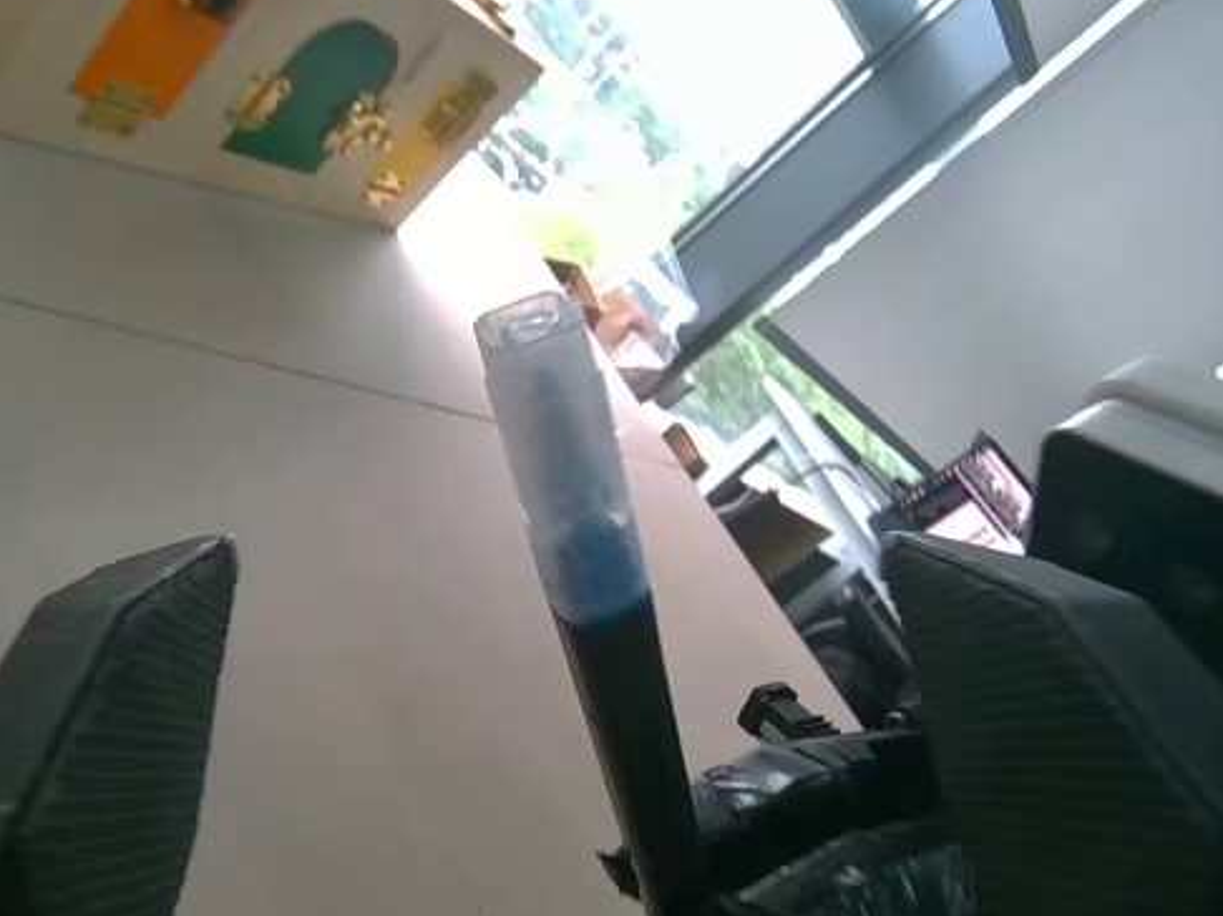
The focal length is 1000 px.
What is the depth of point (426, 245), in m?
0.597
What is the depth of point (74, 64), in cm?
33.1
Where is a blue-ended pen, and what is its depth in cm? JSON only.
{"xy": [547, 391], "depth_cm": 10.6}
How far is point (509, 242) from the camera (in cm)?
72.5
